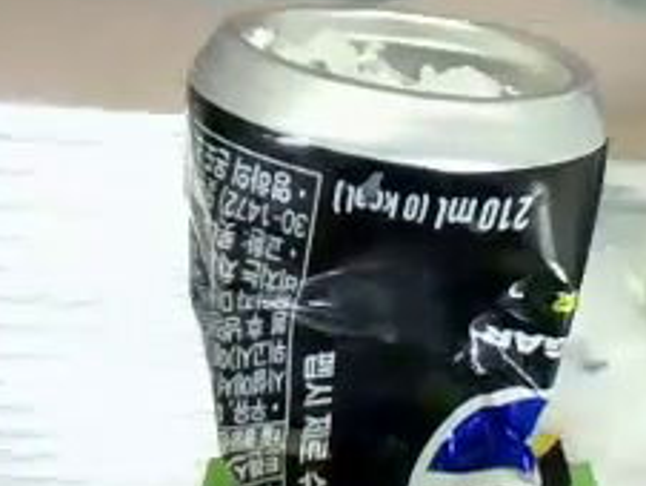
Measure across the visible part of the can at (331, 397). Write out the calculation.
Actual size ≈ 3.9 cm
Opposite edges: (215, 397), (547, 397)
Size in the image = 547 − 215 = 332 px
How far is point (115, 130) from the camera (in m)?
0.77
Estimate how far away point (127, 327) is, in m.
0.88
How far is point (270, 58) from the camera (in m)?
0.11
